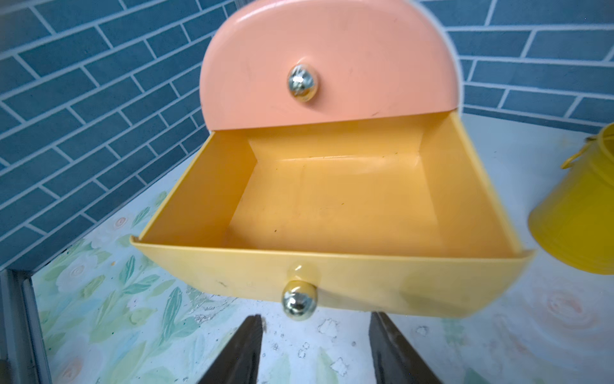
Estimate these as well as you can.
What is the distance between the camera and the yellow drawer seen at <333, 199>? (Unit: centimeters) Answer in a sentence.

The camera depth at the yellow drawer seen at <333, 199> is 22.3cm.

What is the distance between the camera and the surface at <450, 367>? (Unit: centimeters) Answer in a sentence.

The camera depth at the surface at <450, 367> is 20.9cm.

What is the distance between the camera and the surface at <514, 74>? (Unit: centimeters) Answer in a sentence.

The camera depth at the surface at <514, 74> is 37.9cm.

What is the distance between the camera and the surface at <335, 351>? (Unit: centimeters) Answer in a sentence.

The camera depth at the surface at <335, 351> is 23.4cm.

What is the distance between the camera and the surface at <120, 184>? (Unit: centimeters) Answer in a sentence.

The camera depth at the surface at <120, 184> is 50.8cm.

